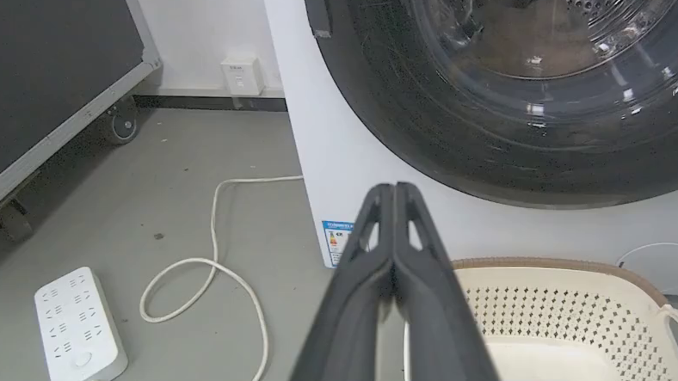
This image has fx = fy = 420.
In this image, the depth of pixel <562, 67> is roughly 43.9 centimetres.
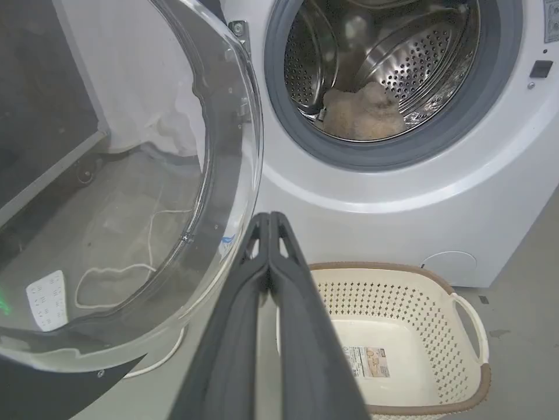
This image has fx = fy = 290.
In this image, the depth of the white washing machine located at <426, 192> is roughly 50.9 centimetres.
